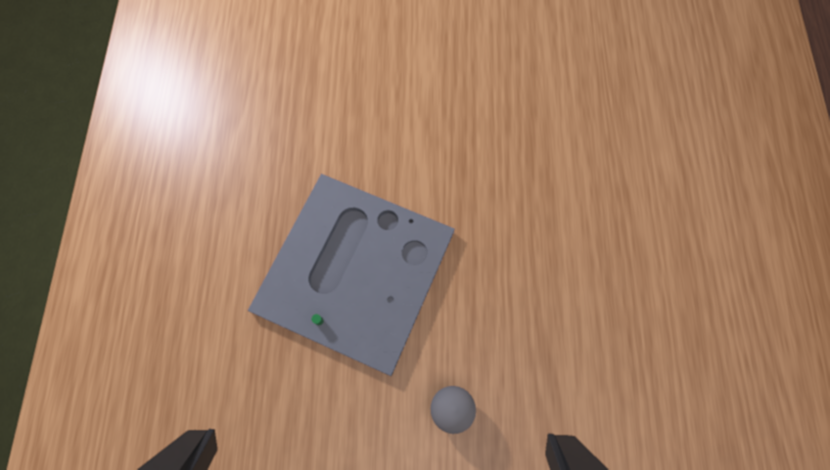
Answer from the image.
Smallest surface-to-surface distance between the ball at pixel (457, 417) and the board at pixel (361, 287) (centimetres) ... 4.2 cm
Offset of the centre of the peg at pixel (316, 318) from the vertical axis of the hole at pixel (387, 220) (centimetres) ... 11.8 cm
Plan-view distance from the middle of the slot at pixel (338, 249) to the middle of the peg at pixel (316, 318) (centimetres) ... 7.1 cm
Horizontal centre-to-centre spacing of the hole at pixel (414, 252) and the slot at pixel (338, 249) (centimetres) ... 7.4 cm
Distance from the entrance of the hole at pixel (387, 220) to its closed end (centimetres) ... 1.0 cm
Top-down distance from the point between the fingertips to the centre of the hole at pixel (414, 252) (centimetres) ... 14.5 cm
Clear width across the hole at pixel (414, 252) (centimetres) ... 2.5 cm
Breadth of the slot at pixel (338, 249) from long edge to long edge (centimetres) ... 3.1 cm
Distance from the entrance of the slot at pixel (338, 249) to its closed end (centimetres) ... 1.0 cm
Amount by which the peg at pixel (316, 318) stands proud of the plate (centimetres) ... 1.5 cm
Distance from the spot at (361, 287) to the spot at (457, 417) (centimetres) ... 14.6 cm
